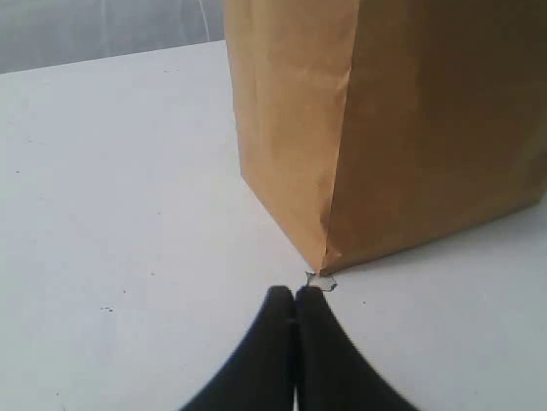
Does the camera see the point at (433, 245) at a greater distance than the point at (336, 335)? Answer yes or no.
Yes

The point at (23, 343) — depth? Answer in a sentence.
It's about 29.5 centimeters away.

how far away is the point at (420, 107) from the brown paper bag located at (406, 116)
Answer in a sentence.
It comes to 0.9 centimeters.

